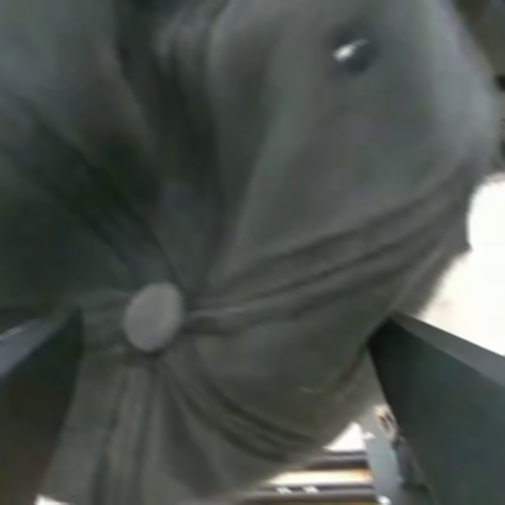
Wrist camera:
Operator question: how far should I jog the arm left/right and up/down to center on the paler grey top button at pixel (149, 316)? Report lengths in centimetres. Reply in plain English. Shift it 2.0 cm left and 0.7 cm up.
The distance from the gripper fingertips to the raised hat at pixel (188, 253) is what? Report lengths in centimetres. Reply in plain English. That's about 2.3 cm.
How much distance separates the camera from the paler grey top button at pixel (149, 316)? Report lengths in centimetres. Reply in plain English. It's 10.4 cm away.
